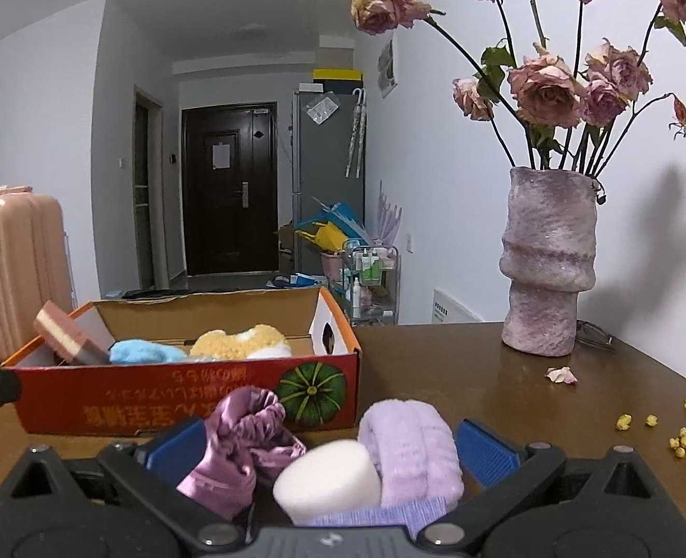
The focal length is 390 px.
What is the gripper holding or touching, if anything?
It seems to have a bundle of soft items between its jaws: a shiny pink scrunchie, a white rounded piece and lilac cloth.
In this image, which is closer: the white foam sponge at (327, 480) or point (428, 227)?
The white foam sponge at (327, 480).
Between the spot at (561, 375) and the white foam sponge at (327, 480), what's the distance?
Roughly 326 millimeters.
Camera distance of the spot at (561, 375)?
Roughly 383 millimeters.
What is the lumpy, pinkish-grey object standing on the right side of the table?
It is a vase with dried-looking pink flowers in it.
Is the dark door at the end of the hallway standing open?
No, it's closed.
